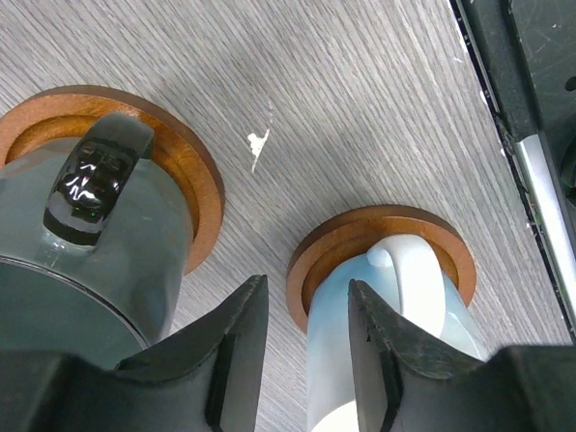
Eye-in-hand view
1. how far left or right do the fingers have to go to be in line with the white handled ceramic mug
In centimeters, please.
3.3 centimetres right
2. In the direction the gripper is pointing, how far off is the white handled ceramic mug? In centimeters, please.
roughly 0.5 centimetres
